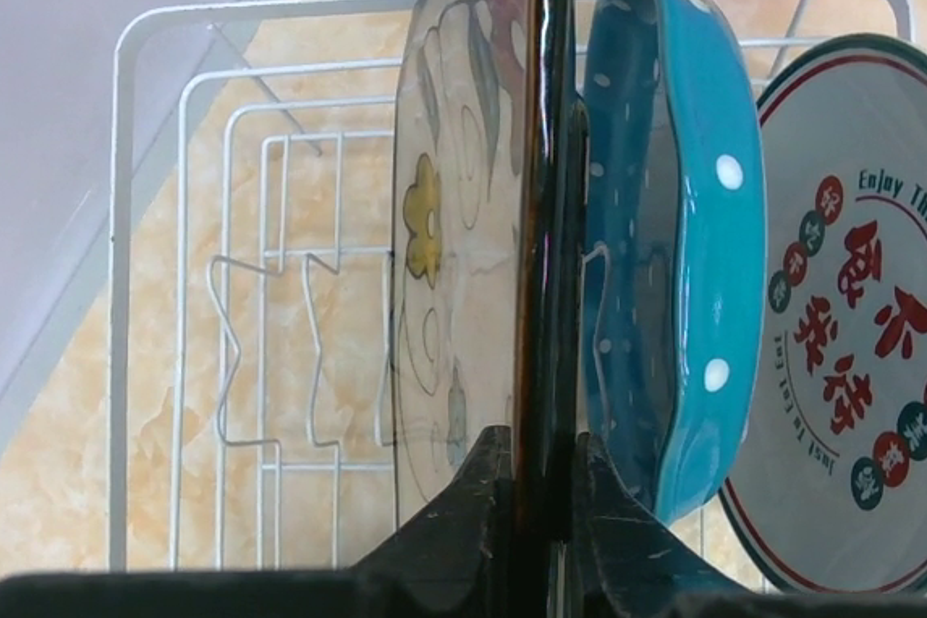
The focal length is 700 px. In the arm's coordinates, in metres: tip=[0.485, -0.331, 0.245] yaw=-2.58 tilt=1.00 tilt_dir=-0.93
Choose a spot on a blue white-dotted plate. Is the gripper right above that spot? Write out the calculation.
Blue white-dotted plate: pixel (673, 190)
Going straight down, the gripper lands at: (540, 451)
Error right in the image ≈ 0.030 m
Error up in the image ≈ 0.061 m
Image right, in the arm's axes = (cos(yaw), sin(yaw)) = (cos(-2.58), sin(-2.58)) = (-0.846, -0.533)
Image up, in the arm's axes = (-sin(yaw), cos(yaw)) = (0.533, -0.846)
Move = error right × image right + error up × image up = 0.030 × (-0.846, -0.533) + 0.061 × (0.533, -0.846) = (0.007, -0.068) m
New position = tip + move = (0.485, -0.331) + (0.007, -0.068) = (0.492, -0.399) m
Distance to move = √(0.007² + (-0.068)²) = 0.068 m
Lined up (within 0.02 m)? 0.068 ≥ 0.02, so no
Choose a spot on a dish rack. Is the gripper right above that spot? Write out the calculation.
Dish rack: pixel (245, 275)
Going straight down, the gripper lands at: (540, 451)
Error right in the image ≈ -0.194 m
Error up in the image ≈ 0.096 m
Image right, in the arm's axes = (cos(yaw), sin(yaw)) = (cos(-2.58), sin(-2.58)) = (-0.846, -0.533)
Image up, in the arm's axes = (-sin(yaw), cos(yaw)) = (0.533, -0.846)
Move = error right × image right + error up × image up = -0.194 × (-0.846, -0.533) + 0.096 × (0.533, -0.846) = (0.215, 0.022) m
New position = tip + move = (0.485, -0.331) + (0.215, 0.022) = (0.700, -0.309) m
Distance to move = √(0.215² + 0.022²) = 0.216 m
Lined up (within 0.02 m)? 0.216 ≥ 0.02, so no
